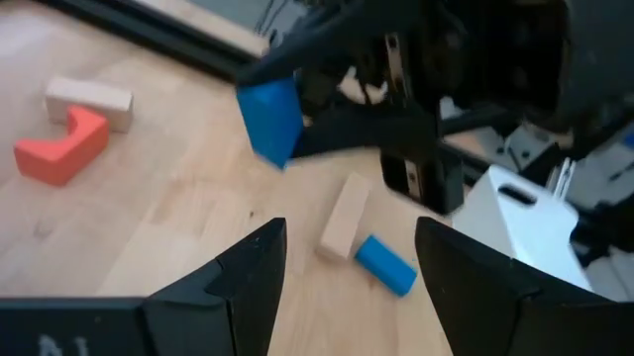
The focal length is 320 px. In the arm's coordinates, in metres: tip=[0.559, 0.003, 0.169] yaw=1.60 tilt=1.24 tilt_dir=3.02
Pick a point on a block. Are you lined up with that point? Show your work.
Block: pixel (269, 119)
Spot straight below the gripper: below the image
Gap right in the image ≈ -0.037 m
Gap up in the image ≈ 0.036 m
Image right, in the arm's axes = (cos(yaw), sin(yaw)) = (cos(1.60), sin(1.60)) = (-0.029, 1.000)
Image up, in the arm's axes = (-sin(yaw), cos(yaw)) = (-1.000, -0.029)
Move = gap right · image right + gap up · image up = -0.037 · (-0.029, 1.000) + 0.036 · (-1.000, -0.029) = (-0.035, -0.038) m
New position = tip + move = (0.559, 0.003) + (-0.035, -0.038) = (0.524, -0.035) m
Distance to move = √((-0.035)² + (-0.038)²) = 0.052 m
Lined up (within 0.02 m)? 0.052 ≥ 0.02, so no
